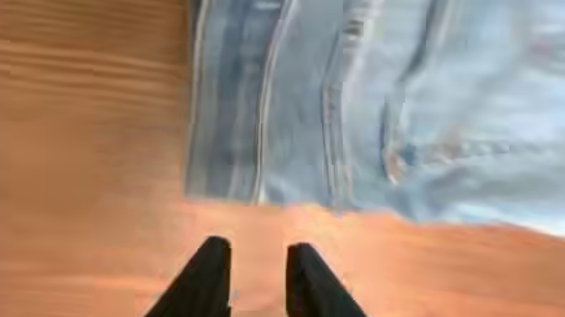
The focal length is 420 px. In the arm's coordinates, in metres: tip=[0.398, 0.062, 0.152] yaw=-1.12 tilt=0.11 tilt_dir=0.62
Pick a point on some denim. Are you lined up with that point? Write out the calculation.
Denim: at (434, 9)
Spot straight below the gripper: (264, 96)
Offset right in the picture: about 0.087 m
Offset up in the picture: about 0.040 m
Picture right, in the arm's axes = (cos(yaw), sin(yaw)) = (cos(-1.12), sin(-1.12)) = (0.436, -0.900)
Picture up, in the arm's axes = (-sin(yaw), cos(yaw)) = (0.900, 0.436)
Move = offset right * picture right + offset up * picture up = 0.087 * (0.436, -0.900) + 0.040 * (0.900, 0.436) = (0.074, -0.061) m
Goal = tip + move = (0.398, 0.062) + (0.074, -0.061) = (0.472, 0.001) m
Distance to move = sqrt(0.074^2 + (-0.061)^2) = 0.096 m
Lined up (within 0.02 m)? 0.096 >= 0.02, so no
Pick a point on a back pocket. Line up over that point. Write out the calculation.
Back pocket: at (550, 24)
Spot straight below the gripper: (264, 96)
Offset right in the picture: about 0.152 m
Offset up in the picture: about 0.033 m
Picture right, in the arm's axes = (cos(yaw), sin(yaw)) = (cos(-1.12), sin(-1.12)) = (0.436, -0.900)
Picture up, in the arm's axes = (-sin(yaw), cos(yaw)) = (0.900, 0.436)
Move = offset right * picture right + offset up * picture up = 0.152 * (0.436, -0.900) + 0.033 * (0.900, 0.436) = (0.096, -0.122) m
Goal = tip + move = (0.398, 0.062) + (0.096, -0.122) = (0.494, -0.060) m
Distance to move = sqrt(0.096^2 + (-0.122)^2) = 0.155 m
Lined up before moving (within 0.02 m)? 0.155 >= 0.02, so no
